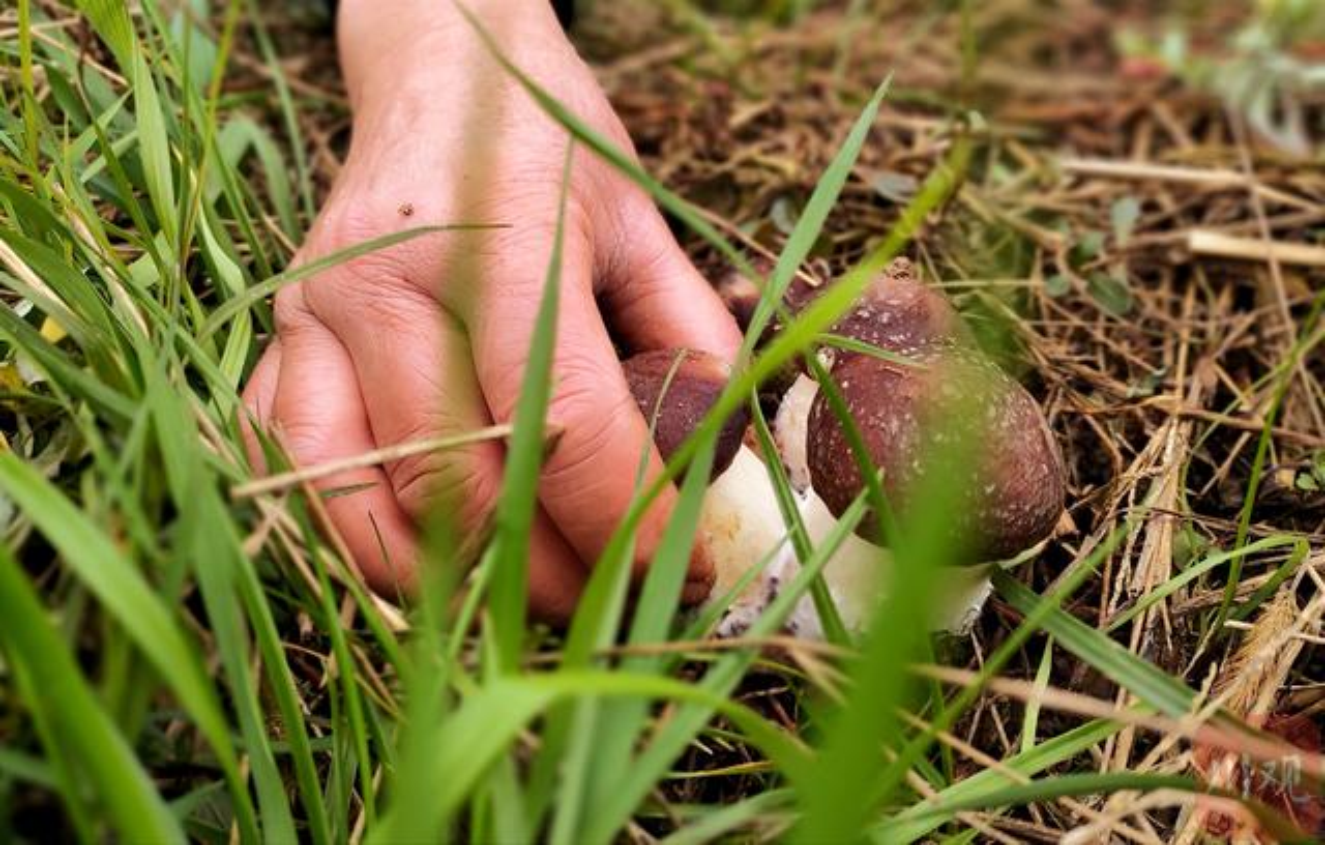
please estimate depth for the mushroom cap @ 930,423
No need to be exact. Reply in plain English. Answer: Its depth is about 0.35 m.
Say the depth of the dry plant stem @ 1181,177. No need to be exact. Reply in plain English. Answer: 0.57 m from the camera.
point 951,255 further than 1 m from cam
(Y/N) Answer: N
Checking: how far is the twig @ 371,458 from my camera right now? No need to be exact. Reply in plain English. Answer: Its depth is about 0.32 m.
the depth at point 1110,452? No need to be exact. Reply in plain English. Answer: Close to 0.44 m.
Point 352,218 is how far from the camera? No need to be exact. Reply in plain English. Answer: It's about 0.41 m away.
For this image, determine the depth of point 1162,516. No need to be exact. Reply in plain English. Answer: I'd say 0.41 m.
